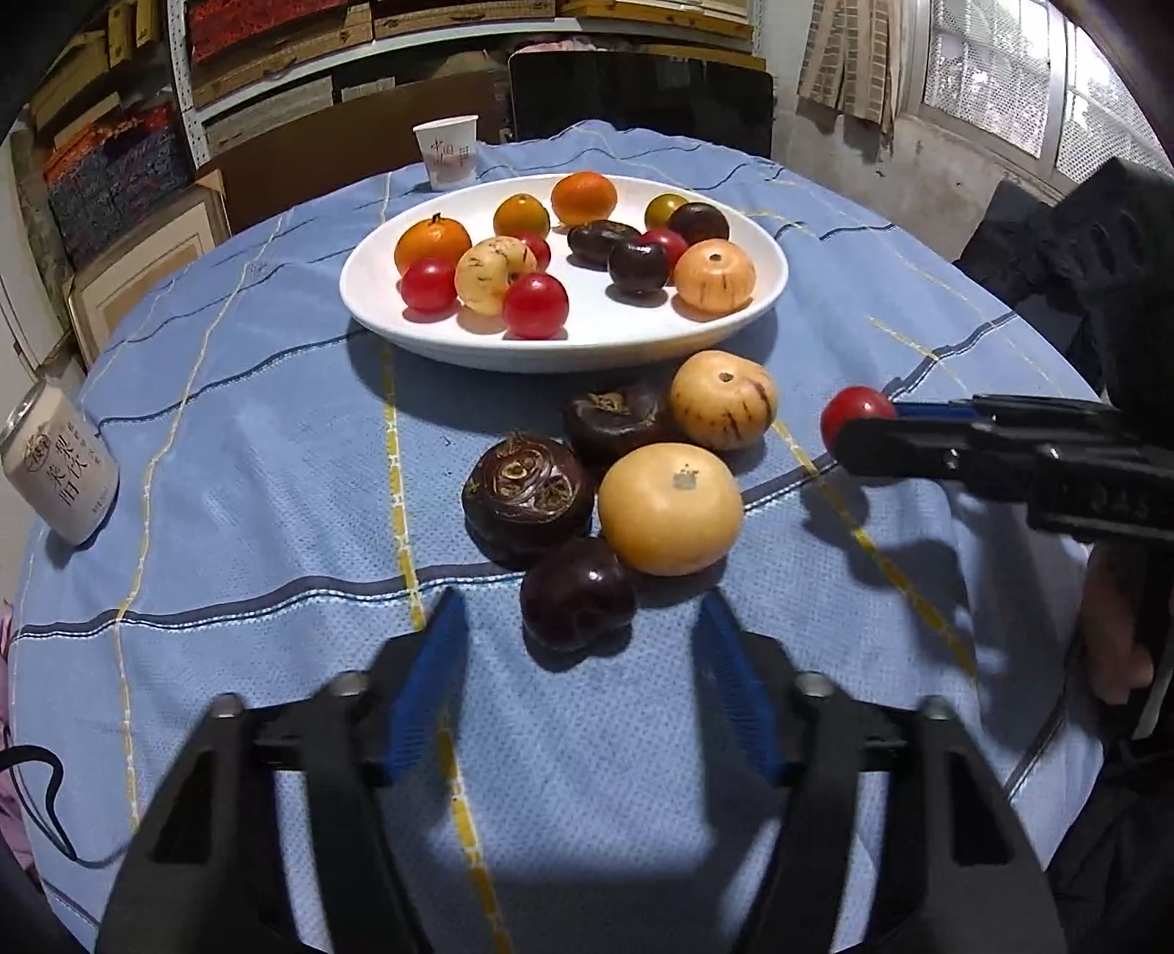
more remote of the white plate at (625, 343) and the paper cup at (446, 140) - The paper cup.
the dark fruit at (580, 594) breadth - 0.031 metres.
